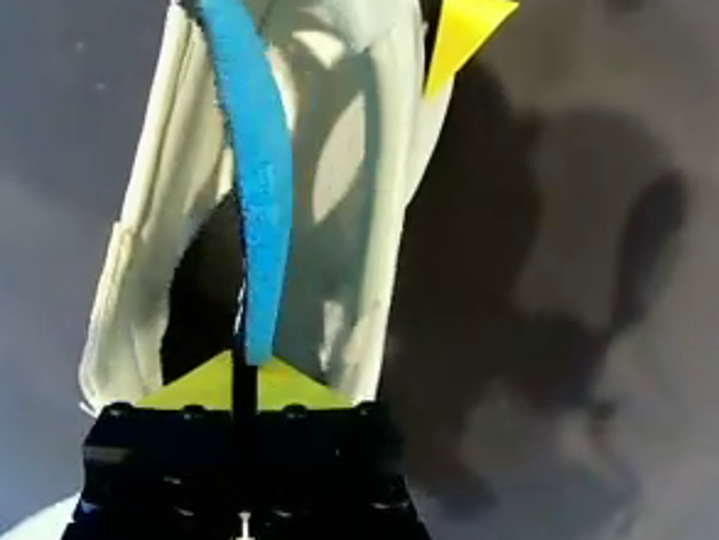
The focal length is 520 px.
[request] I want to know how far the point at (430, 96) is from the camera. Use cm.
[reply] 14.5 cm
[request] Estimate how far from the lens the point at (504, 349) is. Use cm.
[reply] 21.9 cm
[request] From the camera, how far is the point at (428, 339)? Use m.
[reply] 0.220 m
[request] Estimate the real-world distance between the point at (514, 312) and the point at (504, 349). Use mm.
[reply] 17 mm
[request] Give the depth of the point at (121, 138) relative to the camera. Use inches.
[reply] 8.1 in
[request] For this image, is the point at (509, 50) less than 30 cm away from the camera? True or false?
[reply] True
